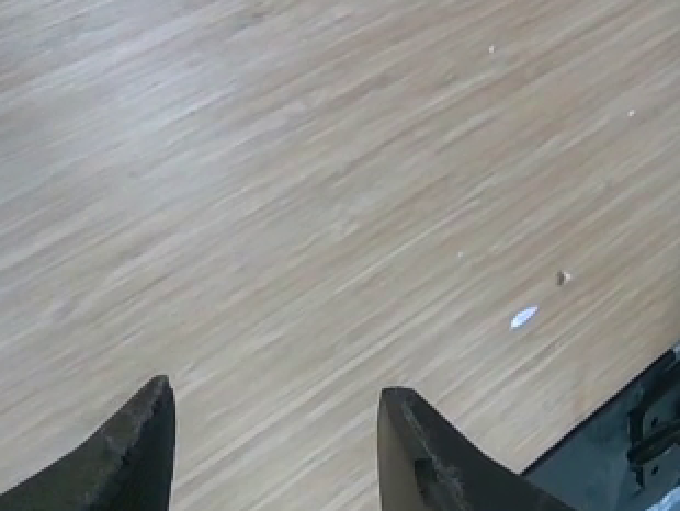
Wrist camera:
Along the viewing direction, how far away is the surface at <413, 169>? Answer in a sentence.
=> Its depth is about 325 mm.
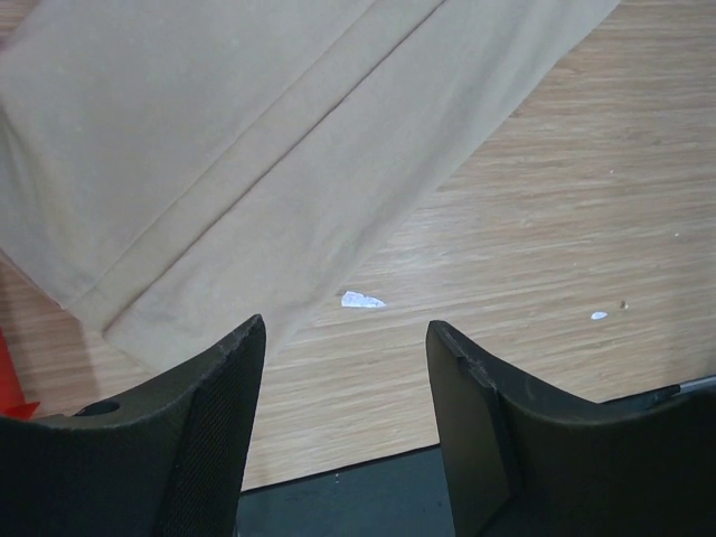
Along the viewing direction, how far away is the surface at <576, 26>? Answer in a sentence.
=> Its depth is about 321 mm.
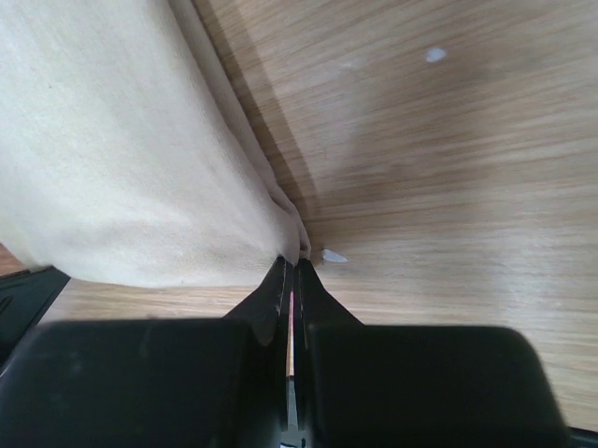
Along the viewing direction, how far away is the surface at <378, 54>? Answer in a sentence.
=> Its depth is about 88 mm.
